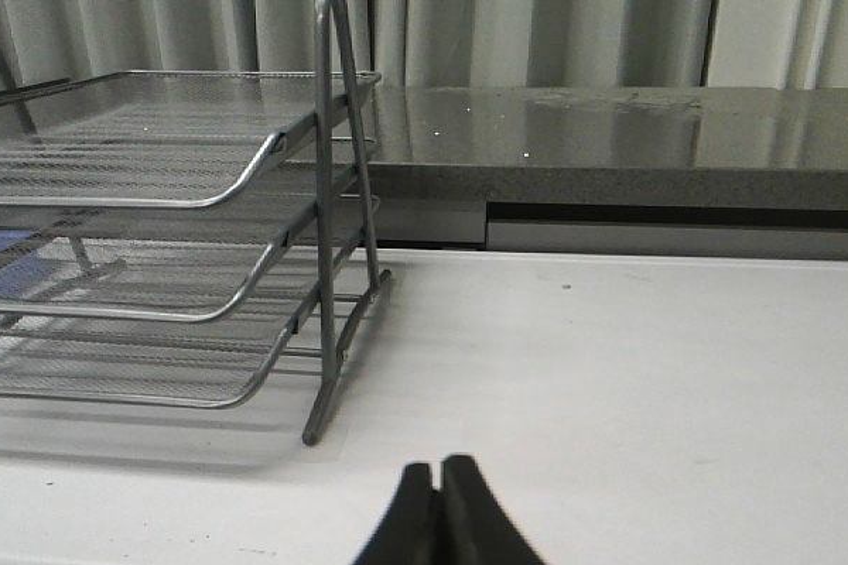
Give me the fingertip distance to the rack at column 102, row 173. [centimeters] 41.6
